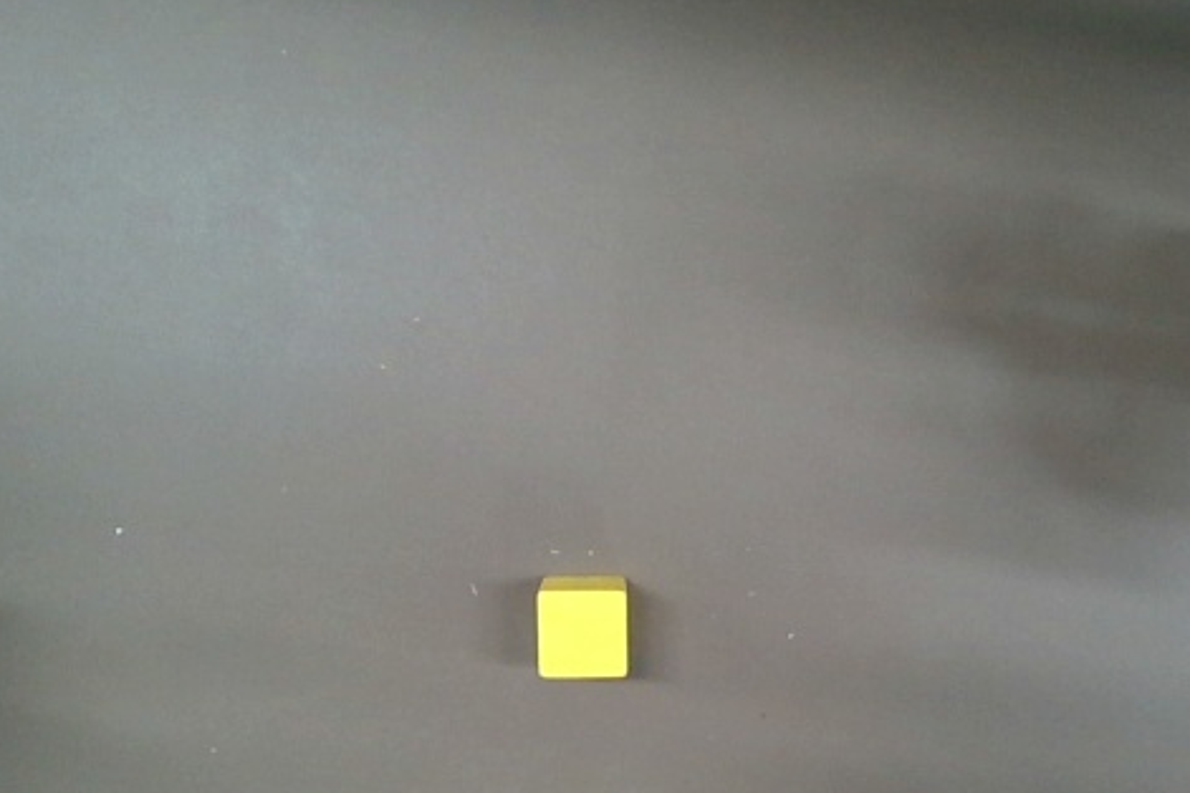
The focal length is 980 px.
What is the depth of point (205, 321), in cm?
57.6
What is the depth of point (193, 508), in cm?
58.8
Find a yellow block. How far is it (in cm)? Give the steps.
Location: (582, 612)
Edge pixels: (582, 577), (582, 678)
Size in pixels = 678 - 577 = 101 px
Physical size ≈ 5.6 cm
Distance from the camera = focal length * physical size / size in pixels = 980 * 5.6 / 101 = 54.3 cm
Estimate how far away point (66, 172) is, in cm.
56.8
